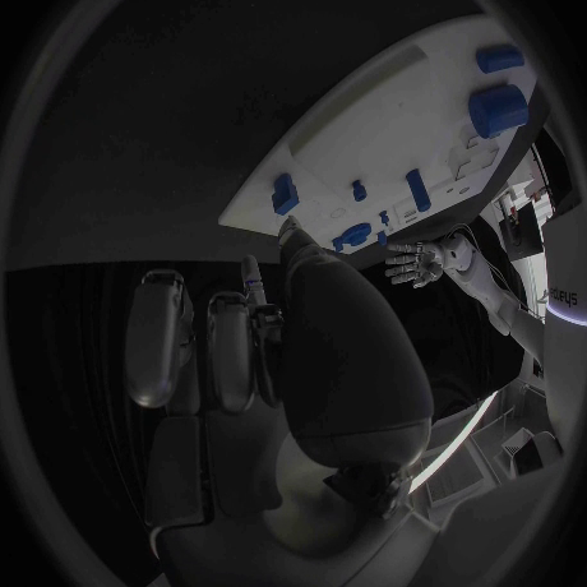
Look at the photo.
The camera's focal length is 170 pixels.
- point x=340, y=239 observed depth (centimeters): 33
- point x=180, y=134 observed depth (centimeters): 8
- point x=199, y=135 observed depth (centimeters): 9
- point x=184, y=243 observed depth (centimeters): 20
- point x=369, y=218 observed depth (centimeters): 28
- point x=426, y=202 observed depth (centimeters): 14
